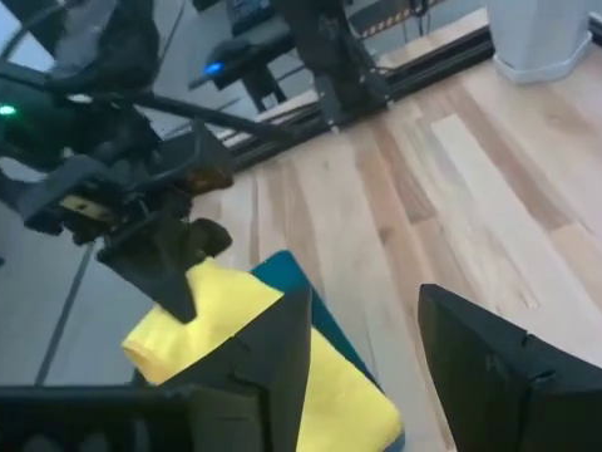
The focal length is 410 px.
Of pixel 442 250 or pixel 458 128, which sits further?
pixel 458 128

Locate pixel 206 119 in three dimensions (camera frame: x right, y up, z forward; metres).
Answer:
(-0.159, 0.179, 0.701)

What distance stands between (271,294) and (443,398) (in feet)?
0.700

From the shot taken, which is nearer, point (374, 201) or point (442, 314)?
point (442, 314)

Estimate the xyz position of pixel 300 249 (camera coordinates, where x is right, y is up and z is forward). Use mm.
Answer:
(0, -33, 586)

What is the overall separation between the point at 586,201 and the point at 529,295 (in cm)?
13.5

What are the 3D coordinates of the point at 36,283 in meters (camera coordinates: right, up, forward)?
(-1.681, -0.365, 2.690)

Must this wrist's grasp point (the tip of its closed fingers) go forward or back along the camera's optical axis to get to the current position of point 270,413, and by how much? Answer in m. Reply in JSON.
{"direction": "back", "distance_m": 0.048}

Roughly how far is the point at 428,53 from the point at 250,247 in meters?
0.481

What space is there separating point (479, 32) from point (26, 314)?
277.3 centimetres

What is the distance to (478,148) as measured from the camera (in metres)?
0.554

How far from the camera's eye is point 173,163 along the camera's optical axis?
0.318 metres

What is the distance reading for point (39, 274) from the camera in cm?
274.9

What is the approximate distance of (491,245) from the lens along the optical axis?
451mm

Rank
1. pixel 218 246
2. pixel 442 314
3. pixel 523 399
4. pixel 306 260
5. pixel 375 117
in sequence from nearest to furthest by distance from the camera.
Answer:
1. pixel 523 399
2. pixel 442 314
3. pixel 218 246
4. pixel 306 260
5. pixel 375 117

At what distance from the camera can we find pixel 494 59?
613 millimetres

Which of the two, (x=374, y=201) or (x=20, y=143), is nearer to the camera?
(x=20, y=143)

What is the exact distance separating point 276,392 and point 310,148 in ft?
2.277

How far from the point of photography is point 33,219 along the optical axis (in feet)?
0.807

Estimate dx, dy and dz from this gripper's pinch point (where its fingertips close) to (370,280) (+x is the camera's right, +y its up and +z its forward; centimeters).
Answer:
(6.8, -4.8, 38.8)

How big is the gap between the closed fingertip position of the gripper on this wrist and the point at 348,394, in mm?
179

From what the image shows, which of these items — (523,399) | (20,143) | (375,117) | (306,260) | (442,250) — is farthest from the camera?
(375,117)

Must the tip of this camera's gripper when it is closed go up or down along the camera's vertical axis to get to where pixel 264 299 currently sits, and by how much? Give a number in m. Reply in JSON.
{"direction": "down", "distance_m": 0.034}

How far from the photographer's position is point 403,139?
0.640 metres

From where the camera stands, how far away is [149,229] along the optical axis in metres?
0.293

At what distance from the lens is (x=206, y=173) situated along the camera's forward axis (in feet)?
1.065

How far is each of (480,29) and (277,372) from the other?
82.1cm
